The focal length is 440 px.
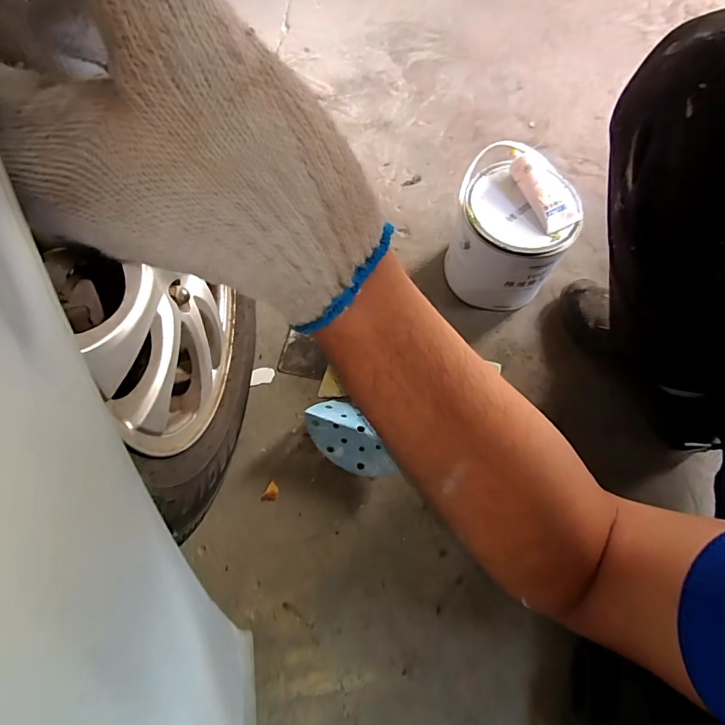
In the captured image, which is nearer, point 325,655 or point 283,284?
point 283,284

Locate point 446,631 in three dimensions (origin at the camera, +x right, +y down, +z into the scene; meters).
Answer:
(0.102, 0.329, 0.538)

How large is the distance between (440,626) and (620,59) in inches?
45.52

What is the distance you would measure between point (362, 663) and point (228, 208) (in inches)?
22.57

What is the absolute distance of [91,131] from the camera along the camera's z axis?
0.10 metres

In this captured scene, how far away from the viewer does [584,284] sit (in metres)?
0.68

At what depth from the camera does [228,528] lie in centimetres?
58.1

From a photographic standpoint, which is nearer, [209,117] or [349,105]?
[209,117]

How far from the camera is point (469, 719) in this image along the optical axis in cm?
53.3

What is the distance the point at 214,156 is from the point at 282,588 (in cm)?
56.5

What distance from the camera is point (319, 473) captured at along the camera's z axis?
1.987ft

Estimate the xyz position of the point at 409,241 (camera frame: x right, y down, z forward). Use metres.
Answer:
(0.081, -0.208, 0.754)

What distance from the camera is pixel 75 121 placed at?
0.331 feet

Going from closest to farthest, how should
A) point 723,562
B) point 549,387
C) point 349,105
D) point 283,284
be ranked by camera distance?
point 283,284 < point 723,562 < point 549,387 < point 349,105

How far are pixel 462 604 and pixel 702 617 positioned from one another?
40.3 cm

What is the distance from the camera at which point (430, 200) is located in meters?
0.78

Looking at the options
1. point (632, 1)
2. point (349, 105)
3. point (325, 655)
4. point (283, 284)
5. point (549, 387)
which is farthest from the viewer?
point (632, 1)

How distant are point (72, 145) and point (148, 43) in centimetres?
2.9

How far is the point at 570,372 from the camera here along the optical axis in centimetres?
64.5

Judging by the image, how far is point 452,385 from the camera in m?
0.17

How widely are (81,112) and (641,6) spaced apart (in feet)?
4.53

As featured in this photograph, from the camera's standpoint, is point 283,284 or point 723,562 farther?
point 723,562

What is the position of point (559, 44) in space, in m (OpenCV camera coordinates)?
(0.427, -0.690, 0.953)
